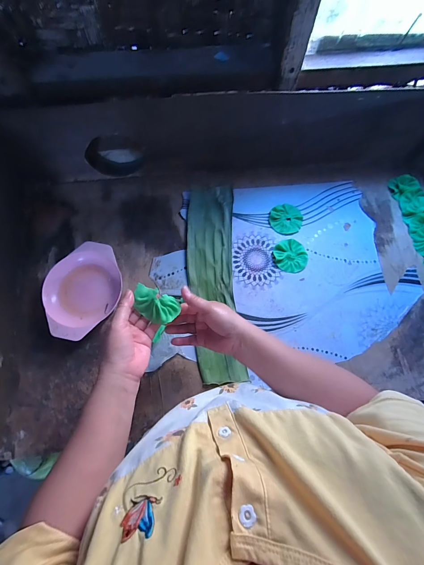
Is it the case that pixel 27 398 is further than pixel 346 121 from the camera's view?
No

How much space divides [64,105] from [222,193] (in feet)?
1.15

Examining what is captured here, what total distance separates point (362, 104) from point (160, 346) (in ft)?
2.03

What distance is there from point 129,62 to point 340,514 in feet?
2.33

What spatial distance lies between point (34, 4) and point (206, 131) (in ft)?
1.17

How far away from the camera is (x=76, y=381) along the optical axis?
50.1 centimetres

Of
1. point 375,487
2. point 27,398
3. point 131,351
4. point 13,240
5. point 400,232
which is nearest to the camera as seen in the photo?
point 375,487

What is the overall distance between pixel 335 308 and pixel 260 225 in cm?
23.7

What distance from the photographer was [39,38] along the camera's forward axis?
51.0 centimetres

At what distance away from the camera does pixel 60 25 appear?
1.643ft

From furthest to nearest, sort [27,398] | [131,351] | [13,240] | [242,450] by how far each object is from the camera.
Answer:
1. [13,240]
2. [27,398]
3. [131,351]
4. [242,450]

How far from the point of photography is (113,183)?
1.996 feet

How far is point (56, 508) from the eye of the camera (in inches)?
10.50

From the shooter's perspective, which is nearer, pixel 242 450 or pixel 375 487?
pixel 375 487

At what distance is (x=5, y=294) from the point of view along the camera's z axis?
19.72 inches

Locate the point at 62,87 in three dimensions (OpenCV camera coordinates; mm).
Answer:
(-278, -364, 504)

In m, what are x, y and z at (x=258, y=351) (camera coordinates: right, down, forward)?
(0.064, 0.096, 0.376)

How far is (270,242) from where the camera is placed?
1.945ft

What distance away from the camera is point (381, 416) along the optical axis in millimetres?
285

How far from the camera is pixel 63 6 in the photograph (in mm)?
478

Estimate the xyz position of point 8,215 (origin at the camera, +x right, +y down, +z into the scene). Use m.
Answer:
(-0.398, -0.131, 0.527)

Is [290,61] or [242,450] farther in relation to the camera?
[290,61]

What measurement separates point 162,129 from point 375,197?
512 millimetres
